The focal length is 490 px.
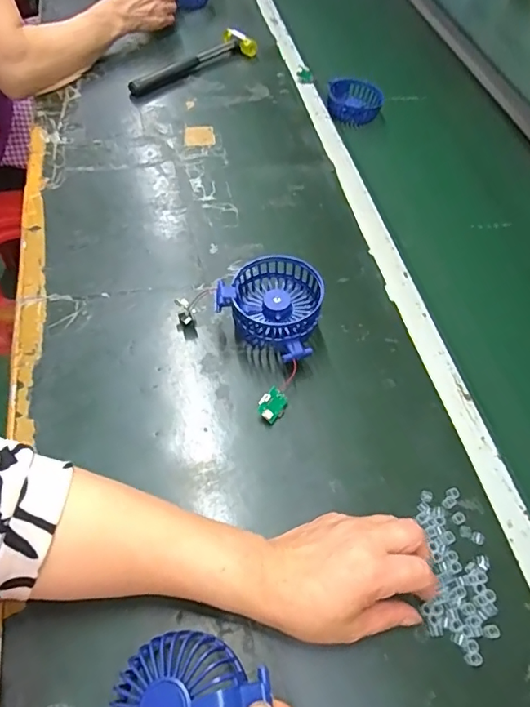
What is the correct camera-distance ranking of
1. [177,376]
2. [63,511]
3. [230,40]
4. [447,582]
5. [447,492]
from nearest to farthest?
[63,511] < [447,582] < [447,492] < [177,376] < [230,40]

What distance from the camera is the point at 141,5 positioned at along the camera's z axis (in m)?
0.771

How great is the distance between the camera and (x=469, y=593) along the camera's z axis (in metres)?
0.376

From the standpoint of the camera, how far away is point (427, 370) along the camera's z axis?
501mm

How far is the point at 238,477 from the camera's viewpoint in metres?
0.423

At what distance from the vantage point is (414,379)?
1.621 ft

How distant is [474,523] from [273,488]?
17.1cm

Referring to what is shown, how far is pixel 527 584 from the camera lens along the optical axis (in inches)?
15.32

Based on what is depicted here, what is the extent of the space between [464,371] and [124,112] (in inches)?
26.57

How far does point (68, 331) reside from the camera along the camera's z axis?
19.54 inches

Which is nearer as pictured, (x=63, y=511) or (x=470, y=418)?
(x=63, y=511)

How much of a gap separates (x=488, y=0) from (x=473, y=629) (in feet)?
5.054

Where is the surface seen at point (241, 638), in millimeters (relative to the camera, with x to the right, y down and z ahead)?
(-17, 209, 352)

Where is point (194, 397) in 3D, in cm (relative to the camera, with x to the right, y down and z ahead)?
(-6.7, 4.2, 46.2)

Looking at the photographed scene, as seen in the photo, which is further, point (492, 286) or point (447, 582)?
point (492, 286)

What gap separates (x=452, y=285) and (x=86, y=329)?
592 millimetres

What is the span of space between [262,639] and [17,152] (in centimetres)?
84.7

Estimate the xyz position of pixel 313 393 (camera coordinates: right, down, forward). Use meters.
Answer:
(0.048, 0.040, 0.479)

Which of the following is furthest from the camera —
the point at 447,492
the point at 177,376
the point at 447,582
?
the point at 177,376

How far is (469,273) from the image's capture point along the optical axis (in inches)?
31.50

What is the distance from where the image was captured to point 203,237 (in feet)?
1.915

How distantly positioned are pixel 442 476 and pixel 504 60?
1.375 meters

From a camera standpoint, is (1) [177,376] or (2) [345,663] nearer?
(2) [345,663]
